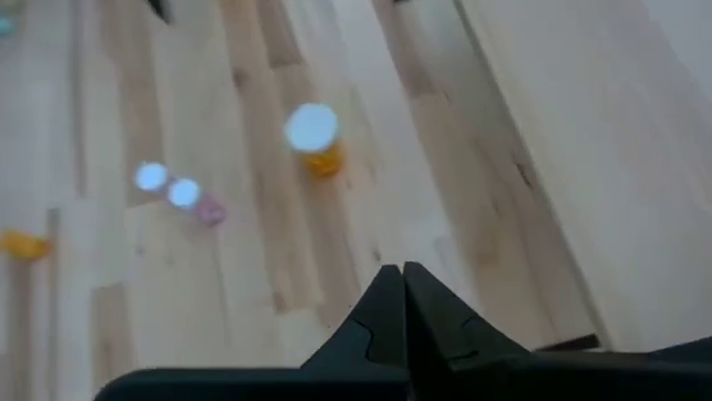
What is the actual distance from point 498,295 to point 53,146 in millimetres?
497

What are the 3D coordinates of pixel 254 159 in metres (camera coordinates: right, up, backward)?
(-0.105, 0.042, -0.429)

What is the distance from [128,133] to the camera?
45.8cm

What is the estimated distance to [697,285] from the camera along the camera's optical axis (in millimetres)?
205

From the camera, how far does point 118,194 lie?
1.422ft

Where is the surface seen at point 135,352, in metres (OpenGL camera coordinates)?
(-0.202, -0.140, -0.374)

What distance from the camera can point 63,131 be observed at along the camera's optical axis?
0.47 meters

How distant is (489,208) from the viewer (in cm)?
38.2

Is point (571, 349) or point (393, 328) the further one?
point (571, 349)

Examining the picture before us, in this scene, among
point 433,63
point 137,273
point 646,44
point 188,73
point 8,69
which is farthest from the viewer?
point 8,69

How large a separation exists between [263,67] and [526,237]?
0.33 metres

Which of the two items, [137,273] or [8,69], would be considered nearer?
[137,273]

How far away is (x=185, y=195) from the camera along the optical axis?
1.160 feet

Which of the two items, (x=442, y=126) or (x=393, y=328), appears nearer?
(x=393, y=328)

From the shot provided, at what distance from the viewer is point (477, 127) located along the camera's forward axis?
16.20 inches

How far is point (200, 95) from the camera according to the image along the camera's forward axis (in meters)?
0.46

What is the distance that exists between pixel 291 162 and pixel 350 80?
0.362 feet

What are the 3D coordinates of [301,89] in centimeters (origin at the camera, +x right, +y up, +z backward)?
(-5.9, 12.0, -45.1)

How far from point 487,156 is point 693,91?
0.574 feet

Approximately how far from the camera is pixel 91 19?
524 mm

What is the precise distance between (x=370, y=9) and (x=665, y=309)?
40.8 cm

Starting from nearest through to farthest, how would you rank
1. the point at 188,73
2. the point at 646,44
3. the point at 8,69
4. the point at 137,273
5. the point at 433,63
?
the point at 646,44, the point at 137,273, the point at 433,63, the point at 188,73, the point at 8,69

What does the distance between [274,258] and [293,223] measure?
3.7 centimetres
